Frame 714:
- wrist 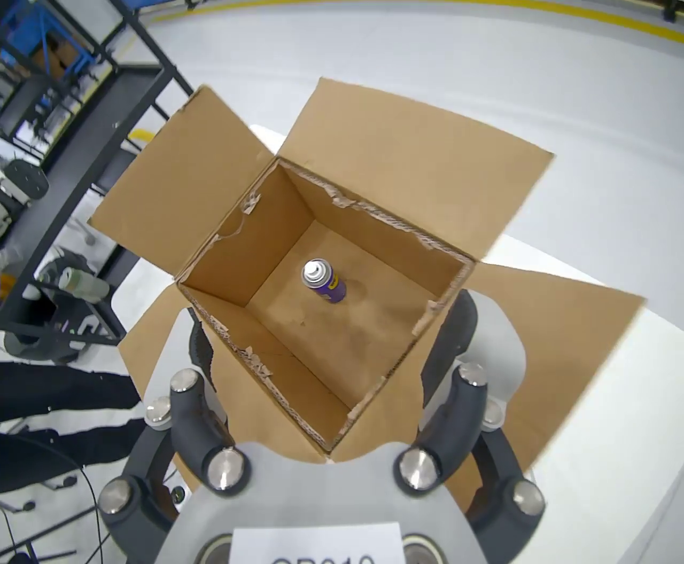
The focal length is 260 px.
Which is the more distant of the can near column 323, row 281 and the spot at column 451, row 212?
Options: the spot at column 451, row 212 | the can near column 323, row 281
the can near column 323, row 281
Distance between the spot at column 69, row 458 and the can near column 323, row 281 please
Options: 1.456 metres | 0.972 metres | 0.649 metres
0.972 metres
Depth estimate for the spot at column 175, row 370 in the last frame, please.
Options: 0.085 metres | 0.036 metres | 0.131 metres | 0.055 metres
0.085 metres
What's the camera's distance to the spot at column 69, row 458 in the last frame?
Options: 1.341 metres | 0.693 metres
0.693 metres
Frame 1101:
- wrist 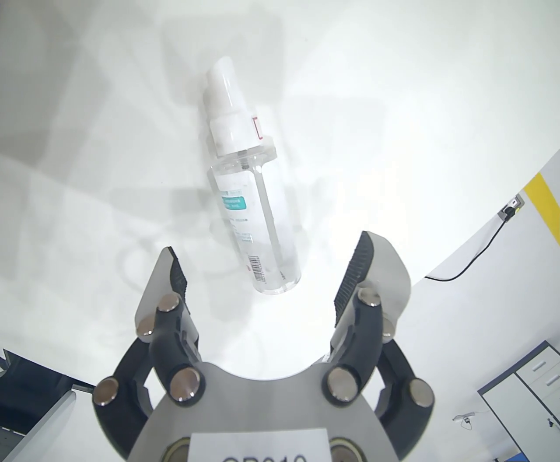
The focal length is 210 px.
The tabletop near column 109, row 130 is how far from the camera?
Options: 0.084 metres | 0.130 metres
0.130 metres
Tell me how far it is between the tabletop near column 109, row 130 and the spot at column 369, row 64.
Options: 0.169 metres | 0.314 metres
0.169 metres
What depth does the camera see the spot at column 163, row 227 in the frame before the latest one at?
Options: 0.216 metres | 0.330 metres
0.330 metres
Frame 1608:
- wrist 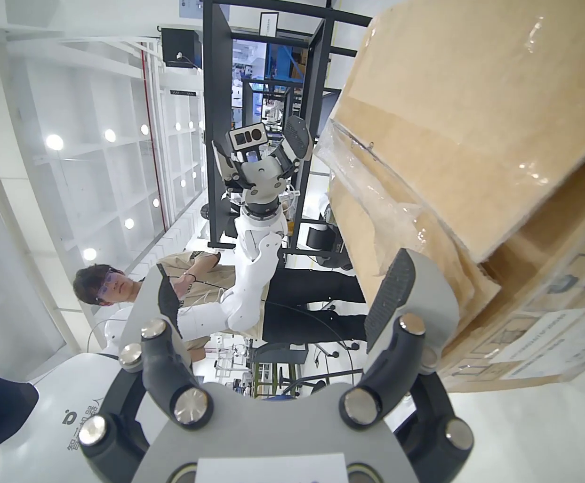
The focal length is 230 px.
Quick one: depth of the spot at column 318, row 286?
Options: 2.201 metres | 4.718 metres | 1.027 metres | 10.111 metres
1.027 metres
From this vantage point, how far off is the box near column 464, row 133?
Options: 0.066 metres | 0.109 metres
0.109 metres
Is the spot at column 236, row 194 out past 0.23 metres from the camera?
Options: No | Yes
Yes
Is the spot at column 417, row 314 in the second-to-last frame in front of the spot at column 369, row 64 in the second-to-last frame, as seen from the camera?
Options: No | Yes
No
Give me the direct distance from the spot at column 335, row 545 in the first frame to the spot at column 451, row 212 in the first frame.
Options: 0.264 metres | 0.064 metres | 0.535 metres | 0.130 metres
0.264 metres
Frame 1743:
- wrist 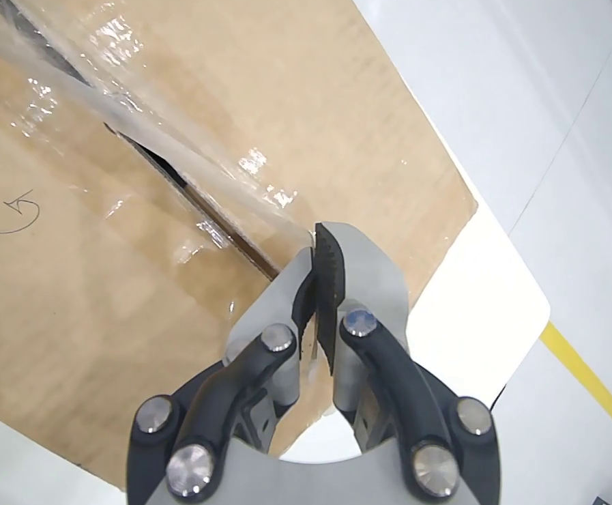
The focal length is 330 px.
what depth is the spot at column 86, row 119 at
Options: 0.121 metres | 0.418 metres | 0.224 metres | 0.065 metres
0.121 metres
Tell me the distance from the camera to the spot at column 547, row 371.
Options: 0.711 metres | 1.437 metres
1.437 metres
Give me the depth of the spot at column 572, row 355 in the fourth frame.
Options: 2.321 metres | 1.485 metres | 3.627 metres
1.485 metres
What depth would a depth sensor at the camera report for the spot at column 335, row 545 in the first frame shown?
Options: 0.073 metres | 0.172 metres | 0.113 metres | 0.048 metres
0.048 metres
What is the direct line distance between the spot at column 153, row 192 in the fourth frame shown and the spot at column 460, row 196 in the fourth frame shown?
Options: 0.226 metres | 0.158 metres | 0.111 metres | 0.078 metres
0.158 metres
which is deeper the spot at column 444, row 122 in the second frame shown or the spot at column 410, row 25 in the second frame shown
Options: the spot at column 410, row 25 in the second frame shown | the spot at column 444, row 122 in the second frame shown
the spot at column 444, row 122 in the second frame shown
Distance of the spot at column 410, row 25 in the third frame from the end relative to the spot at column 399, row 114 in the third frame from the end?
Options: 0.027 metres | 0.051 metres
0.051 metres
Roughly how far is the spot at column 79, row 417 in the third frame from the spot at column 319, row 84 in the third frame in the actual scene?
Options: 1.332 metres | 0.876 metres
0.876 metres
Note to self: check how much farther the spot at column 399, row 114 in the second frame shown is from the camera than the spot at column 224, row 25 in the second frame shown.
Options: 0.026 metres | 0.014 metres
0.026 metres
